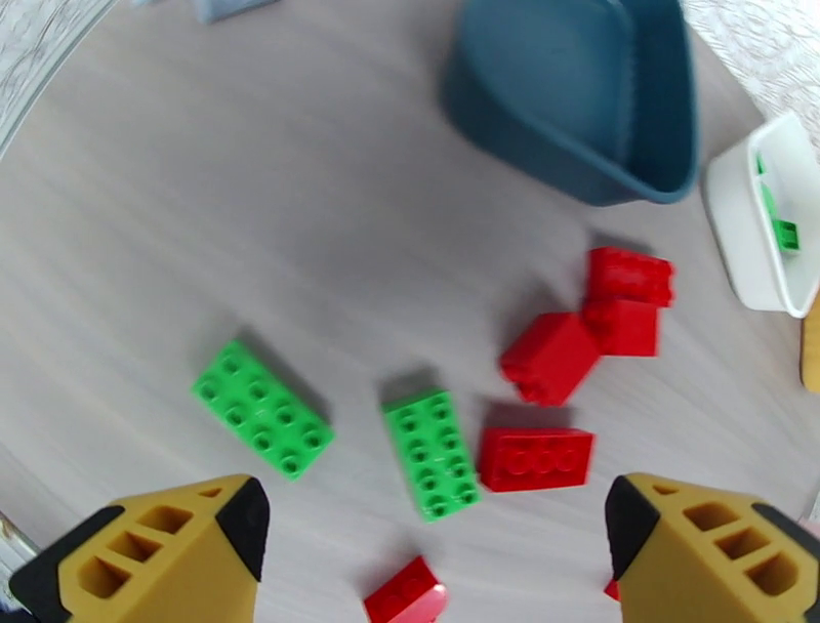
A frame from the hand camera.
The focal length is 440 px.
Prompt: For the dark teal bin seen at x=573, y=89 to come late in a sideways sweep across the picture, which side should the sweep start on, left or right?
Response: left

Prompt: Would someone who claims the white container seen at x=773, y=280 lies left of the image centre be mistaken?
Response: yes

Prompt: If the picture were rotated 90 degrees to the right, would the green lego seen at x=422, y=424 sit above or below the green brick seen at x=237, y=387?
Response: below

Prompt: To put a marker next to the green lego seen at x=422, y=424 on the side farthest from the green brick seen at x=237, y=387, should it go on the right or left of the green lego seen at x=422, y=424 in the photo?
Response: right

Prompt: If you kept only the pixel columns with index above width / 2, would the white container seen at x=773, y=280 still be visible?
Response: yes

